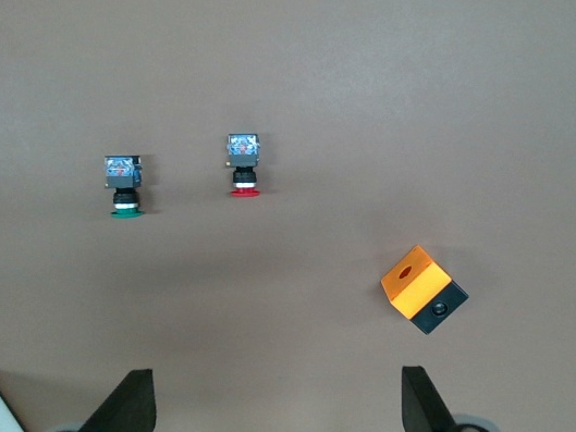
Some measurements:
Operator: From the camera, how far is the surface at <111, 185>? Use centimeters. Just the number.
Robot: 52.9
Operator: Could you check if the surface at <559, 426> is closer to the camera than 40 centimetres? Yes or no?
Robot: No
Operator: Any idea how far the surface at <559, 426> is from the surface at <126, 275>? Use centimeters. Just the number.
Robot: 67.6
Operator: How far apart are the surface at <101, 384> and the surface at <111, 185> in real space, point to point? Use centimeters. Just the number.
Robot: 30.5
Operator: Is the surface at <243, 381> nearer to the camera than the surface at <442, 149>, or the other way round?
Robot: surface at <442, 149>
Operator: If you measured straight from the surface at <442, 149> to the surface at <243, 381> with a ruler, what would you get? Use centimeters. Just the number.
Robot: 42.8
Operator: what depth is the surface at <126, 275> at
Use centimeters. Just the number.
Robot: 58.4
